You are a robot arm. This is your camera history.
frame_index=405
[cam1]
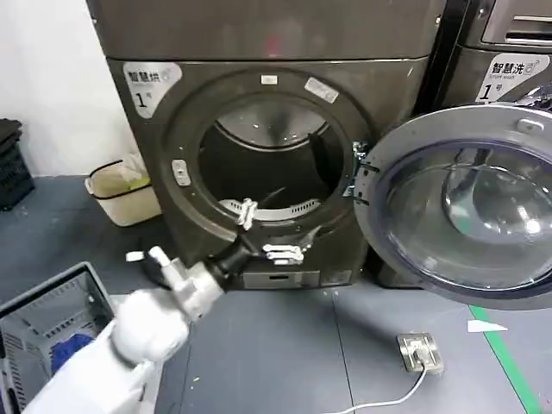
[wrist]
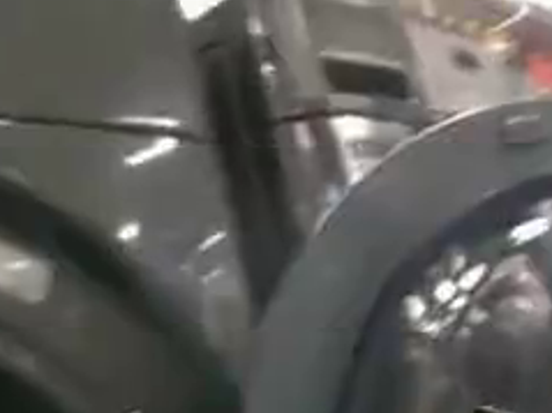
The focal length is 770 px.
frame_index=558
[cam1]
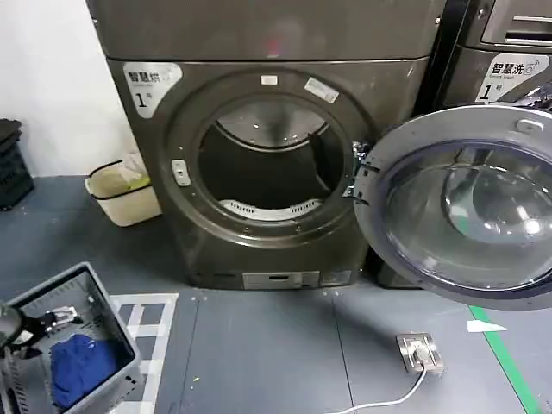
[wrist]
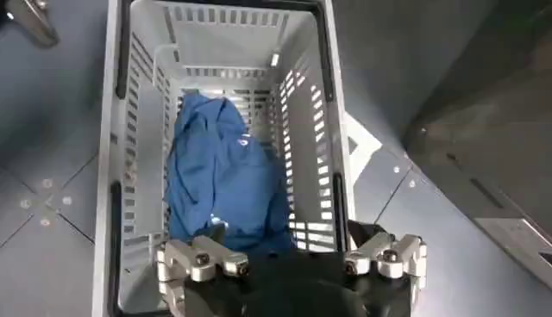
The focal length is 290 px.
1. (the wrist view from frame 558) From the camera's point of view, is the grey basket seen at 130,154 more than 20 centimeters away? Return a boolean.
true
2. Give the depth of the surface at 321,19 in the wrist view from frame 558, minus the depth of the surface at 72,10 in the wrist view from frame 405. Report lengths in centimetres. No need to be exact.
-11 centimeters
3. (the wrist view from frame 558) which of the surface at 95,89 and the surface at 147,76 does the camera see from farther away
the surface at 95,89
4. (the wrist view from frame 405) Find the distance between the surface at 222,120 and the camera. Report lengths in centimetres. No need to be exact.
71 centimeters
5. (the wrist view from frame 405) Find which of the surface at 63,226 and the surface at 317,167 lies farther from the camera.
the surface at 317,167
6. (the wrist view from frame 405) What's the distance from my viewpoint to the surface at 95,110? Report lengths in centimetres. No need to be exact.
51 centimeters
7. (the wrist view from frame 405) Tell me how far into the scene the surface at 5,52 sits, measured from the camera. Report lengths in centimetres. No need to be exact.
46 centimeters
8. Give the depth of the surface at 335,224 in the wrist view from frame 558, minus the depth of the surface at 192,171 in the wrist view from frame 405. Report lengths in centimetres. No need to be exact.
-20 centimeters
